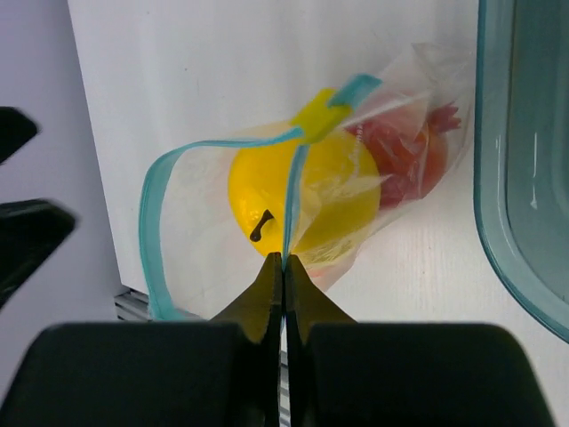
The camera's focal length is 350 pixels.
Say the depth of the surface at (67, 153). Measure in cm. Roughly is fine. That's 64 cm.
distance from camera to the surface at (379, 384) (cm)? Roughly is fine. It's roughly 3 cm from the lens.
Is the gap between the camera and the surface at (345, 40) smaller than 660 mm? Yep.
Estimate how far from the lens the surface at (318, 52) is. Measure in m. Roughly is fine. It's 0.30 m away.
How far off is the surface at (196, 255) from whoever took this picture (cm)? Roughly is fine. The surface at (196, 255) sits about 49 cm away.
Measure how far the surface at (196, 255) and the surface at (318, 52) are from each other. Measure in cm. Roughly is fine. The distance is about 31 cm.
